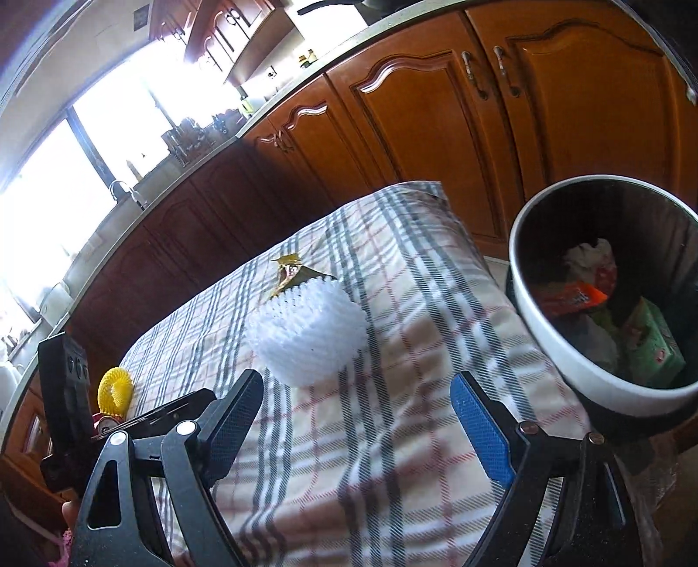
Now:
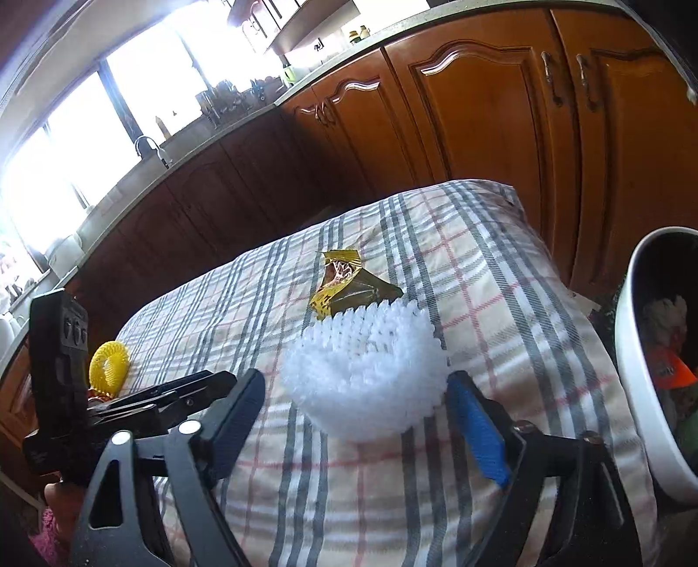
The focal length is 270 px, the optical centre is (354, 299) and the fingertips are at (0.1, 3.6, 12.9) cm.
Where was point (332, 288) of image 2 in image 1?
[284, 284]
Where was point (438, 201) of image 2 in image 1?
[368, 207]
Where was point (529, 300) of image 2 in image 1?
[426, 264]
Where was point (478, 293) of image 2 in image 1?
[392, 269]
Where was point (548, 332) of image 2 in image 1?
[440, 283]
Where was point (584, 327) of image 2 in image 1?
[475, 275]
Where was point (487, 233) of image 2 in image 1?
[399, 224]
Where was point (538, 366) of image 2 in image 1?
[432, 309]
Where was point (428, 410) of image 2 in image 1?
[354, 353]
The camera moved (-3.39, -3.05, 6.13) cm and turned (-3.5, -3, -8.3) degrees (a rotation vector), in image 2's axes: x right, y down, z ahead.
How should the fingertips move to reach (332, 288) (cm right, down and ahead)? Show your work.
In image 1: (284, 284)
Lens distortion: too large to triangulate
Depth by eye ~ 17.8 cm
Right of the camera = (x - centre x) * depth / focal length = (332 - 354) * 17.8 / 270 = -1.5 cm
Down from the camera = (y - centre y) * depth / focal length = (288 - 299) * 17.8 / 270 = -0.7 cm
From the fingertips = (right, down, depth) - fingertips = (-1.5, -0.7, 17.8) - (0.1, 3.6, 12.9) = (-1.6, -4.3, 4.9) cm
Would closing now pinch that exact spot? no
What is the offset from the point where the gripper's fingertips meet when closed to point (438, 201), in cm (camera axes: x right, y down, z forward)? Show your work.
In image 1: (368, 207)
Lens distortion: too large to triangulate
Depth by eye ~ 25.5 cm
Right of the camera ~ 8.6 cm
Down from the camera ~ -10.1 cm
From the fingertips = (right, down, depth) - fingertips = (8.6, -10.1, 25.5) - (0.1, 3.6, 12.9) = (8.5, -13.7, 12.6) cm
Would closing now pinch that exact spot? no
